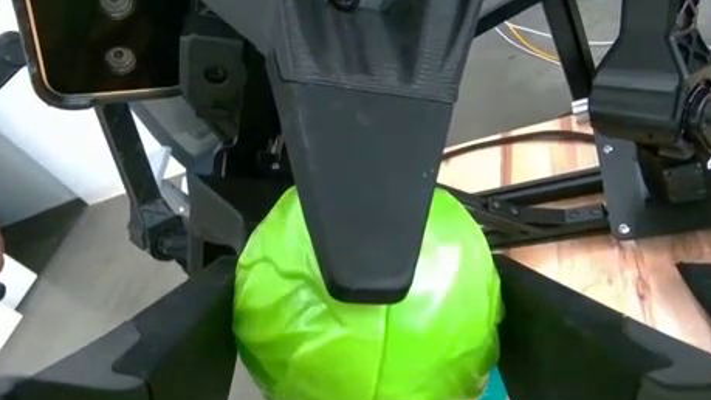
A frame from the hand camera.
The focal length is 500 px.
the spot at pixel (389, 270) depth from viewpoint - 3.0 in
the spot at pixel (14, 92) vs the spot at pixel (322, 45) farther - The spot at pixel (14, 92)
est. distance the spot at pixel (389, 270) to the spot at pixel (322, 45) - 1.4 in
